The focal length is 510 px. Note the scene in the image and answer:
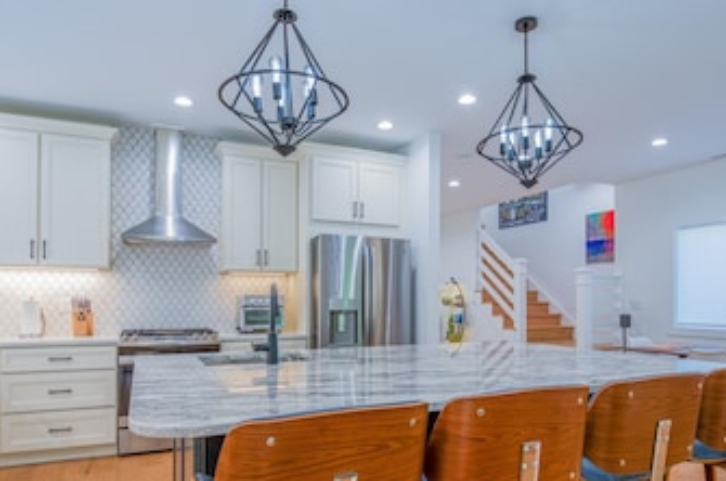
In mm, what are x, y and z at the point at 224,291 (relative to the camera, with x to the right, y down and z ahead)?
(-1262, 502, 4605)

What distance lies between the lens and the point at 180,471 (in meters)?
1.92

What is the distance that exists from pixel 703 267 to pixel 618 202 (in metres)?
1.29

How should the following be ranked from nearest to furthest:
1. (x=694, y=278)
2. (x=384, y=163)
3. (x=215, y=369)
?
(x=215, y=369), (x=384, y=163), (x=694, y=278)

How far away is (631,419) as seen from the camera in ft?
5.24

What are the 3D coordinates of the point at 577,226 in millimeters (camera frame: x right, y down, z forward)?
(3349, -144, 8065)

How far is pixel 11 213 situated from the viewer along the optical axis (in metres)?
3.78

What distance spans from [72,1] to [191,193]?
2079 mm

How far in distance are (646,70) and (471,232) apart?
222 inches

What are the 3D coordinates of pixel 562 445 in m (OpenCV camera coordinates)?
(0.59, 0.61, 1.44)

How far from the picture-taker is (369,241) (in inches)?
172

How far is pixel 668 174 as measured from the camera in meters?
6.00

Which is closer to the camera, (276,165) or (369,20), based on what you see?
(369,20)

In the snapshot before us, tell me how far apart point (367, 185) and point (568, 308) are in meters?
4.85

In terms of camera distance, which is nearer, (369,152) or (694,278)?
(369,152)

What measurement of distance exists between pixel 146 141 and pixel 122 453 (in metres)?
2.58

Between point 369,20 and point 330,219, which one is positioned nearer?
point 369,20

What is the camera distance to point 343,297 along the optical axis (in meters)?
4.22

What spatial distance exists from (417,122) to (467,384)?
3.02m

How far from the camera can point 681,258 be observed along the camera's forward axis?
5.80 metres

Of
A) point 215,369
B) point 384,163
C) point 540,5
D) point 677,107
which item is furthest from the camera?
point 384,163

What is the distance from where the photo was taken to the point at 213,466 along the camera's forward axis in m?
1.59

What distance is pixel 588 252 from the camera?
25.6 feet
